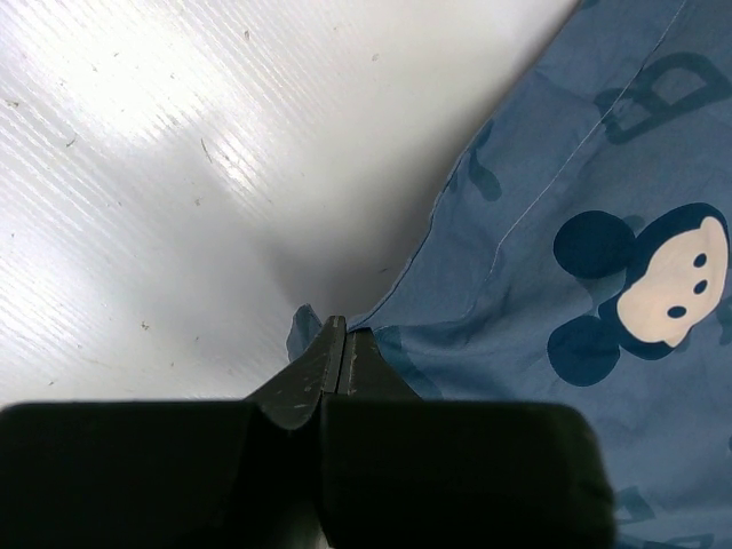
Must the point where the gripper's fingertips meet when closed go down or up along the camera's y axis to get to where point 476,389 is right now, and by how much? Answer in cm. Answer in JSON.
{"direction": "down", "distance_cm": 3.9}

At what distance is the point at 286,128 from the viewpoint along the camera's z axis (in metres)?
0.221

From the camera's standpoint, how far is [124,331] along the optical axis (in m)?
0.219

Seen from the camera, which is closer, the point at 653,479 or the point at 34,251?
the point at 34,251

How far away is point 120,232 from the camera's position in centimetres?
20.7

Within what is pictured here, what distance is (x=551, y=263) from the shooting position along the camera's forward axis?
0.754 feet

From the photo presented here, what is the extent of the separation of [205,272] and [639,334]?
9.03 inches

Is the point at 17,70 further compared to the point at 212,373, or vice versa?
the point at 212,373

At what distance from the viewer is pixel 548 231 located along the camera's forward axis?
232 millimetres

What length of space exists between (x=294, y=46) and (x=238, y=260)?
0.352 feet

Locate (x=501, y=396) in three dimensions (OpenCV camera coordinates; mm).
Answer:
(69, 60, 229)

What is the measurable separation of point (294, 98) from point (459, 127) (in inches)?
3.74

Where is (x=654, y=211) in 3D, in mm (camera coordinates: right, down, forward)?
(146, -34, 225)

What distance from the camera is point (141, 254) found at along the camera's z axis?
0.213 metres

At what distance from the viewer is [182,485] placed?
0.101 ft

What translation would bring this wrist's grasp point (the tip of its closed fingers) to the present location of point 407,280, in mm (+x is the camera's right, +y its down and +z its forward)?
(25, -16, 60)

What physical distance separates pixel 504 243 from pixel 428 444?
0.692 ft

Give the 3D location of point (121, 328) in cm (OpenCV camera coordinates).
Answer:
(-11.9, 2.4, 21.8)

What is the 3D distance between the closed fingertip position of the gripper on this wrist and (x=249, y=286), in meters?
0.103

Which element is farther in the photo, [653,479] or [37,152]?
[653,479]

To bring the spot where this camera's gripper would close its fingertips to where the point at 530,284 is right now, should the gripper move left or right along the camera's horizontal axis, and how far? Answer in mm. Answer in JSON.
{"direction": "right", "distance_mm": 90}

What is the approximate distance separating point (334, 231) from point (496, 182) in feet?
0.290

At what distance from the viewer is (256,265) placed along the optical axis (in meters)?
0.235

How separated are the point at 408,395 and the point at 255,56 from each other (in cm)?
18.5

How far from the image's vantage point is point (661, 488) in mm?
272
